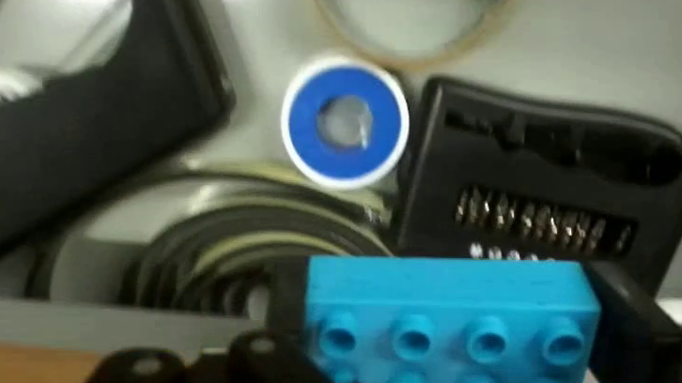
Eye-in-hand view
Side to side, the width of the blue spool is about 6 cm.
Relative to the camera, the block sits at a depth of 15 cm.
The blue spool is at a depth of 34 cm.
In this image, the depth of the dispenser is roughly 33 cm.
